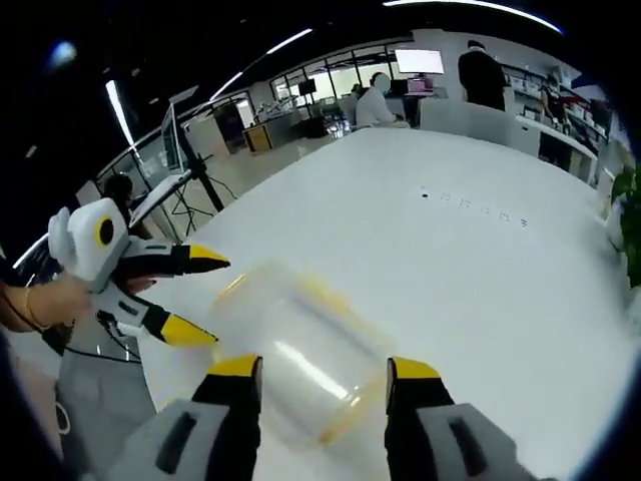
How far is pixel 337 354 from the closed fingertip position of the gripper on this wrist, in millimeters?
87

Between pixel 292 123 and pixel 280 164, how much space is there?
1824 millimetres

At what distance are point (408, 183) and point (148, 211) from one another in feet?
2.348

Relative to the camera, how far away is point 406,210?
0.343 metres

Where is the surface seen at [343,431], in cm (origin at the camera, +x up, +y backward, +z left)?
(-15.8, -14.0, -1.9)

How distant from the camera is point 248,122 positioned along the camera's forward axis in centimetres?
463.3

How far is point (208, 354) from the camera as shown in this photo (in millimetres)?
229

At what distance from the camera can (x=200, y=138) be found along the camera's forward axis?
4.363 metres

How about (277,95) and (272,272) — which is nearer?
(272,272)

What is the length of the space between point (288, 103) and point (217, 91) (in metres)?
2.236

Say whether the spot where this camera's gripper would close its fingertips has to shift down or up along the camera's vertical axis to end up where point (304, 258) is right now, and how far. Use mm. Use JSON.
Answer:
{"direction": "up", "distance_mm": 52}

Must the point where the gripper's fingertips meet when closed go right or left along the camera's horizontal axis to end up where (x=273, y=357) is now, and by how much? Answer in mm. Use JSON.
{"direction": "left", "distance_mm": 65}

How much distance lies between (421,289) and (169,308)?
41.8 centimetres

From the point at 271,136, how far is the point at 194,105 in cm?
284.0

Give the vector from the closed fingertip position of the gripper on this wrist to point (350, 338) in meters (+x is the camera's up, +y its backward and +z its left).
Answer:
(-0.033, -0.084, -0.019)

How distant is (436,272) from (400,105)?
3.159 m

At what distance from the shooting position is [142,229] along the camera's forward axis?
56.03 inches

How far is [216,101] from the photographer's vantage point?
4002 mm

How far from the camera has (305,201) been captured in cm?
44.9

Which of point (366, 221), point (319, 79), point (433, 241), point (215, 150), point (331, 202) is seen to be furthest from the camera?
point (215, 150)

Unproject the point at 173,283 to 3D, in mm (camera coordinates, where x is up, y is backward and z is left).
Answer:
(-58, -367, 316)

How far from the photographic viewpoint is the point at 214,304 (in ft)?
0.965

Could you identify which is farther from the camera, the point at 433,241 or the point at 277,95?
the point at 277,95

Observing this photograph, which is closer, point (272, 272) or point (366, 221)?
point (272, 272)

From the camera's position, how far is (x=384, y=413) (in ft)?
0.475

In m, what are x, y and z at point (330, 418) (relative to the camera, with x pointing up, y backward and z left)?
(-0.151, -0.153, -0.008)

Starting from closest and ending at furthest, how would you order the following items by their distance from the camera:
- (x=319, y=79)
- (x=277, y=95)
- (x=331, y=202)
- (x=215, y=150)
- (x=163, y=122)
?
(x=331, y=202), (x=163, y=122), (x=319, y=79), (x=277, y=95), (x=215, y=150)
